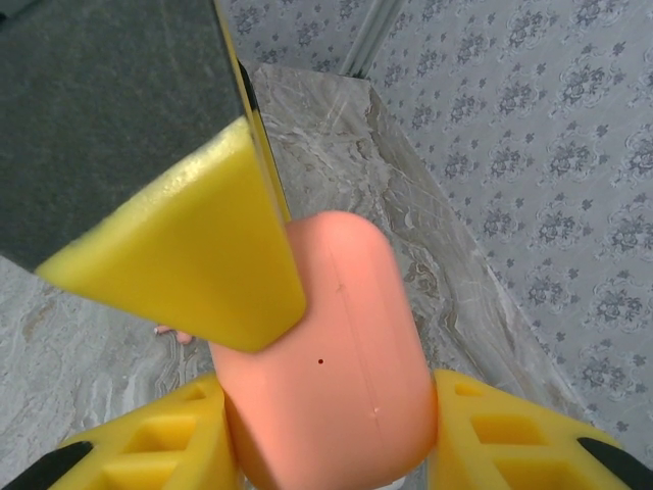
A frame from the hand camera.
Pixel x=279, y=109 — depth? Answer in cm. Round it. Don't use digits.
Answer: fifty-nine centimetres
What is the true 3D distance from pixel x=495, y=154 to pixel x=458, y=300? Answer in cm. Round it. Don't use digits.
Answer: twenty-three centimetres
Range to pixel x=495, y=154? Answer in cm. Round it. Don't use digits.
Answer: fifty-seven centimetres
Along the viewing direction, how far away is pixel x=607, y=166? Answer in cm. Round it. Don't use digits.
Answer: forty-six centimetres
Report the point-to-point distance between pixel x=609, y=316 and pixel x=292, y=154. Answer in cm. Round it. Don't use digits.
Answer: forty-four centimetres
